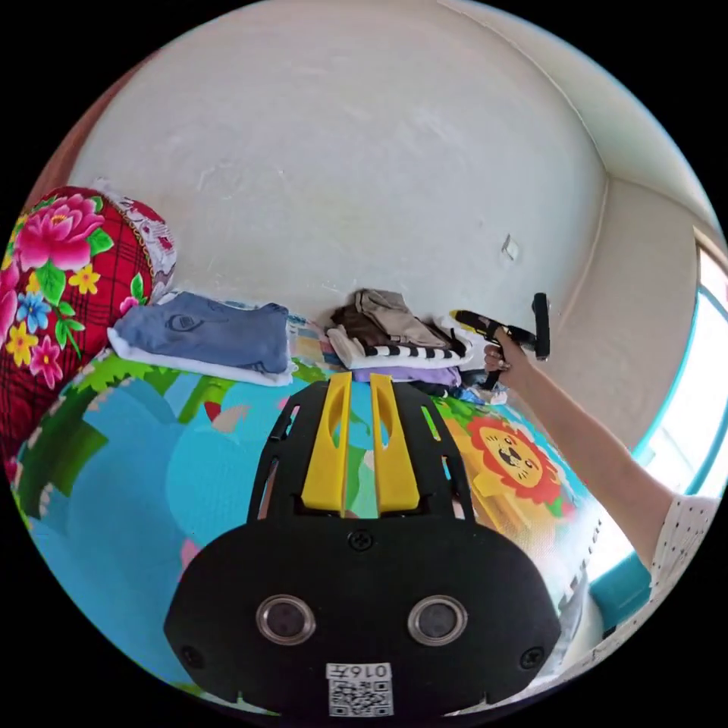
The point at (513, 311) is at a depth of 1020 mm.
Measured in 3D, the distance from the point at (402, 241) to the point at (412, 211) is 123 mm.
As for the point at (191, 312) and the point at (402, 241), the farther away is the point at (402, 241).
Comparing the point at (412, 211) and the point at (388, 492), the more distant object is the point at (412, 211).
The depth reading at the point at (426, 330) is 700 mm.
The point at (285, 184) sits 486 mm from the camera.
